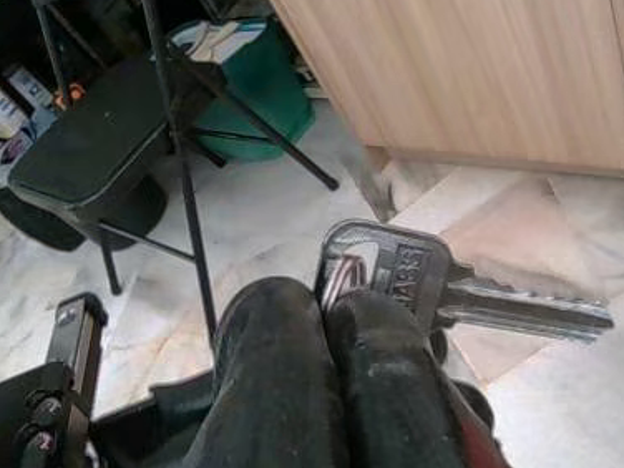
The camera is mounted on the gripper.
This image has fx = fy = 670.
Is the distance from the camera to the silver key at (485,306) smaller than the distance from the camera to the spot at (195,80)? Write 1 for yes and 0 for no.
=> 1
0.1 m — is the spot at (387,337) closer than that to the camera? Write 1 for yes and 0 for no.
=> 1
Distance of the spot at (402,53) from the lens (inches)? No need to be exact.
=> Looks like 44 in.
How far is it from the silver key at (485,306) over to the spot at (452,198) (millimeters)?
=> I get 1203 mm.
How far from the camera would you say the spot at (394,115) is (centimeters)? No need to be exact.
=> It's about 127 cm away.
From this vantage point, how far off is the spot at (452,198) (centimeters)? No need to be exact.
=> Around 132 cm.
